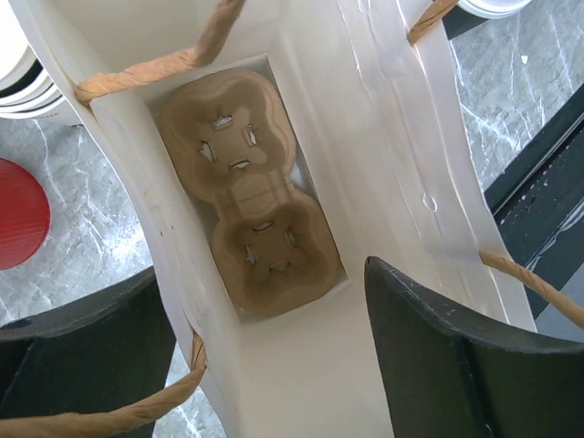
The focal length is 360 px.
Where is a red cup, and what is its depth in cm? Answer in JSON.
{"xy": [25, 213], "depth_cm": 29.5}
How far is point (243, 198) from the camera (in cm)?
31.7
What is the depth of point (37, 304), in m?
0.337
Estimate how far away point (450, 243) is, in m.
0.132
